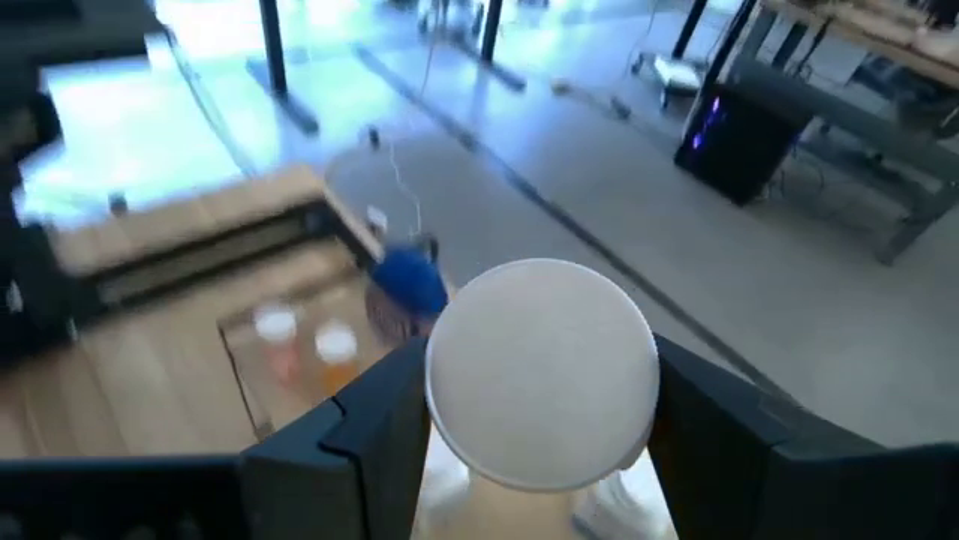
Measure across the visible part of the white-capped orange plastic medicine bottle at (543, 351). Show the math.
True size: about 4.4 cm
Edges: (543, 258), (543, 494)
Apparent size = 494 - 258 = 236 px
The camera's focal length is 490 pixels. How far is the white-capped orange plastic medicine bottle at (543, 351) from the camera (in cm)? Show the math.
Depth = focal length * true size / apparent size = 490 * 4.4 / 236 = 9.1 cm
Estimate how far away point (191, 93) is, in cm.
236.3
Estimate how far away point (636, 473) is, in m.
0.281
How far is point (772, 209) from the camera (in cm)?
256.4
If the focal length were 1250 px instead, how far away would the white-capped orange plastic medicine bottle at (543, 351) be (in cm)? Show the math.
Depth = focal length * true size / apparent size = 1250 * 4.4 / 236 = 23.3 cm
